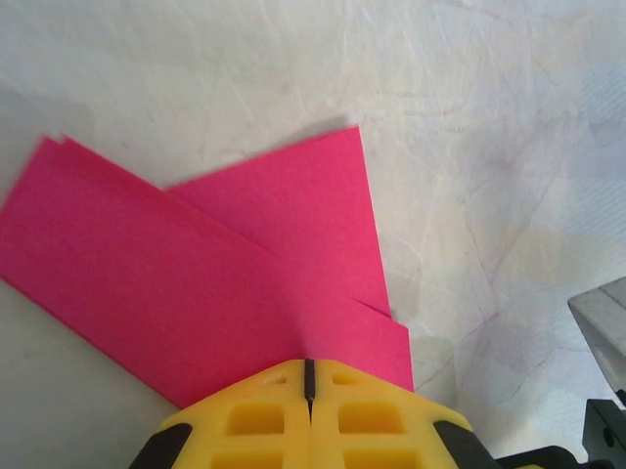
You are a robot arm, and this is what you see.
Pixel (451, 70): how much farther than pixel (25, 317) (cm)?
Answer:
5.8
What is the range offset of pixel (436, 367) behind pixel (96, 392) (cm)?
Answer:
6.8
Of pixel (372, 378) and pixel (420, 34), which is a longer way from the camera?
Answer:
pixel (420, 34)
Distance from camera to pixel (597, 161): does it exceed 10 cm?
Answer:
Yes
